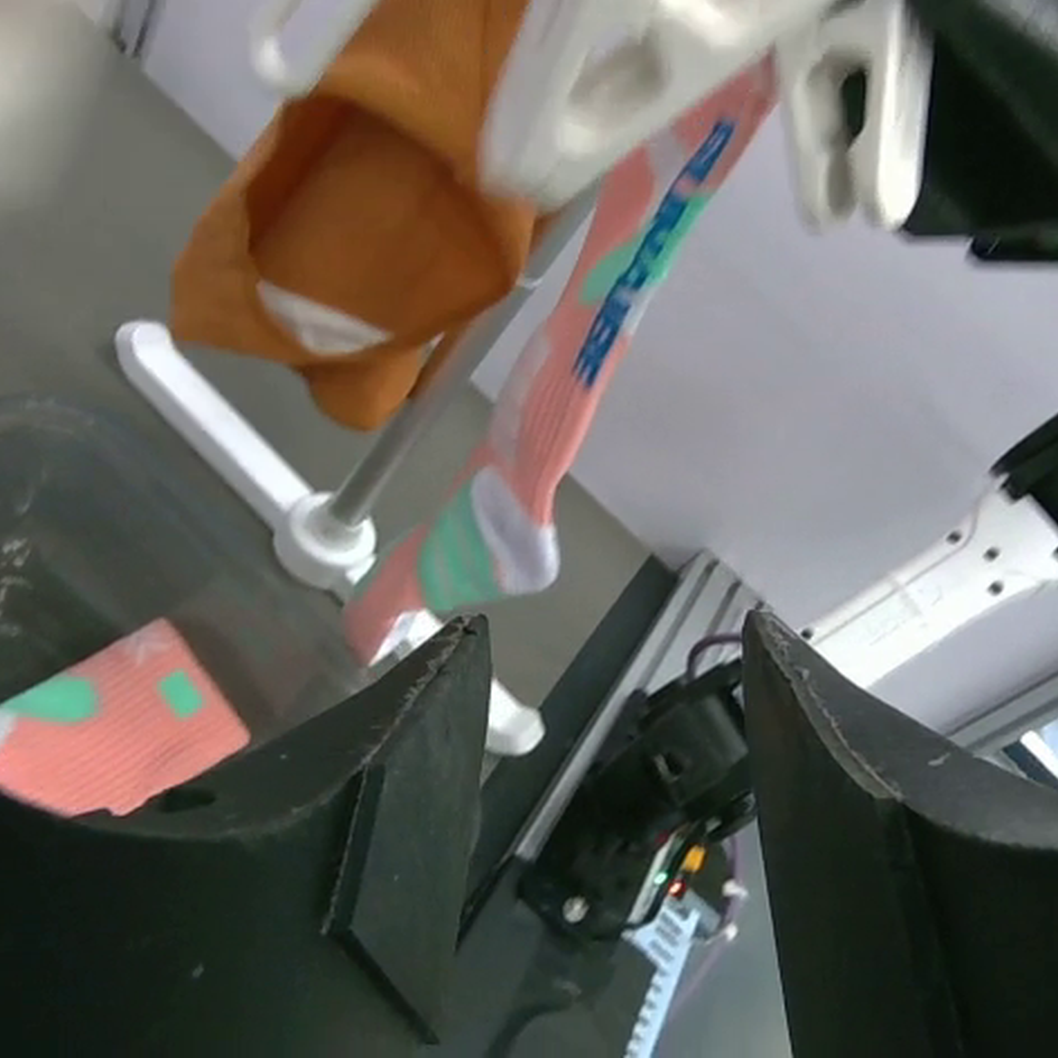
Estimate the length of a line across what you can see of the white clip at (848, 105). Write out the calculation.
True span ~ 2.0 cm
Opposite edges: (785, 105), (926, 105)
Span in pixels = 926 - 785 = 141 px
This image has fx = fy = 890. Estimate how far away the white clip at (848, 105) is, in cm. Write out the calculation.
Distance from the camera = focal length * true span / span in pixels = 890 * 2.0 / 141 = 12.6 cm
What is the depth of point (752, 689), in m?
0.134
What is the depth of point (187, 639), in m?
0.474
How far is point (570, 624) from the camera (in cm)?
68.0
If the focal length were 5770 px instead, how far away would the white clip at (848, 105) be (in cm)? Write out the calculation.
Distance from the camera = focal length * true span / span in pixels = 5770 * 2.0 / 141 = 81.8 cm
